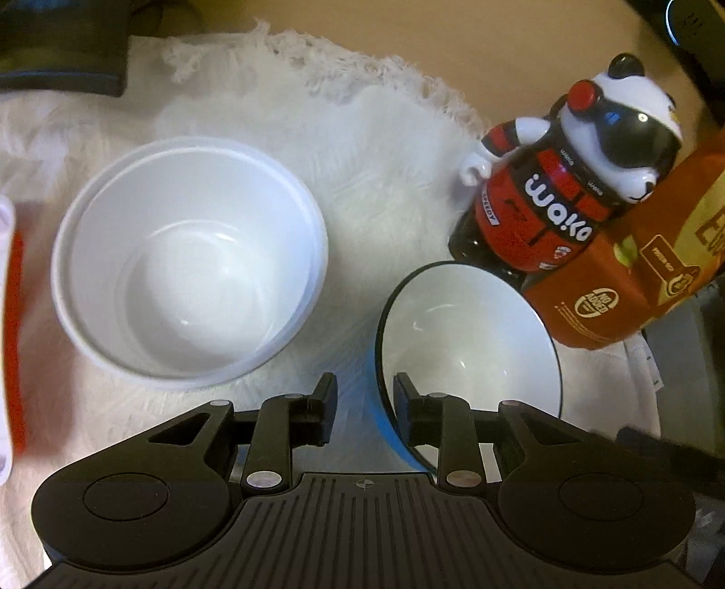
- Euclidean the white plastic bowl at pixel column 190, row 258–the panda-shaped bottle at pixel column 557, row 181 (cm): 26.4
- sensor-to-point column 328, row 477 distance (cm): 6.1
- depth of the white plastic bowl at pixel column 190, row 258 (cm): 21.9
- point column 632, row 205 distance from point column 304, row 203 (cm): 23.0
- the panda-shaped bottle at pixel column 557, row 181 range from camera (cm): 20.0
